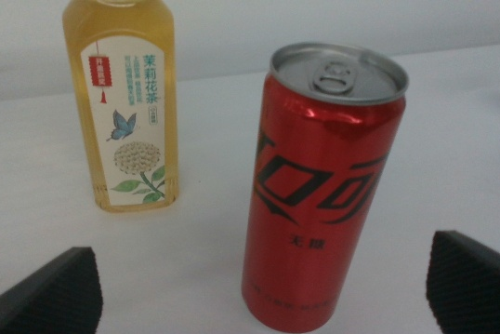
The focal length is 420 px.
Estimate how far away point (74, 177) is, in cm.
32.9
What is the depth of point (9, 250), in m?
0.27
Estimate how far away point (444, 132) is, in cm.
43.5
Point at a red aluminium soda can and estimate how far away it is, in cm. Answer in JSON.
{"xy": [335, 85], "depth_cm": 15.7}
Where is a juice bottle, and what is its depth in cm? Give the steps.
Location: (118, 31)
Opposite edges: (77, 106), (175, 103)
Span in pixels = √((175 - 77)² + (106 - 103)²) = 98 px
Actual span ≈ 5.6 cm
Depth = focal length · actual span / span in pixels = 420 · 5.6 / 98 = 24.0 cm
